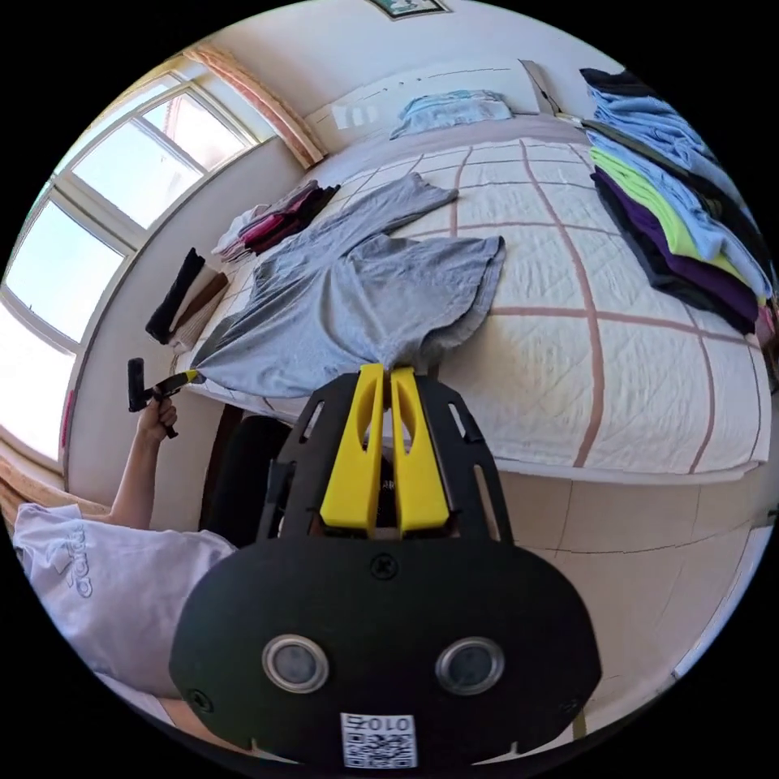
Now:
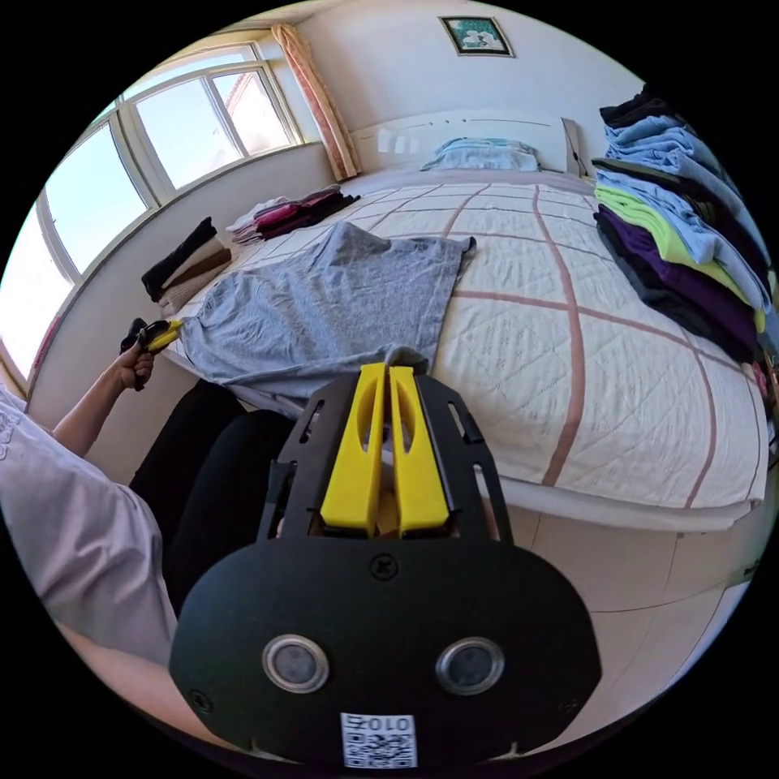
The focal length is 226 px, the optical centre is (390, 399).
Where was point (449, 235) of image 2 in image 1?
[458, 231]
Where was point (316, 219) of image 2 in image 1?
[304, 222]
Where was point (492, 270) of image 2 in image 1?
[515, 277]
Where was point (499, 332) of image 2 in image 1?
[532, 351]
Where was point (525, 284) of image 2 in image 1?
[547, 290]
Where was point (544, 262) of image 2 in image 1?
[559, 257]
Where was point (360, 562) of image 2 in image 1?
on the gripper
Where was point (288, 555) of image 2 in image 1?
on the gripper
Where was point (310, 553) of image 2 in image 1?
on the gripper
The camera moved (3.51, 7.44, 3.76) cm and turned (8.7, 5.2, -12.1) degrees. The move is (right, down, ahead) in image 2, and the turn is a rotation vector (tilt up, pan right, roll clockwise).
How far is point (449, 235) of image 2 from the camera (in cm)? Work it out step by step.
In image 1: (458, 231)
Lens distortion: too large to triangulate
Depth by eye ≈ 31.9 cm
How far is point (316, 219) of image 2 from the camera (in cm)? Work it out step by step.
In image 1: (304, 222)
Lens distortion: too large to triangulate
Depth by eye ≈ 61.4 cm
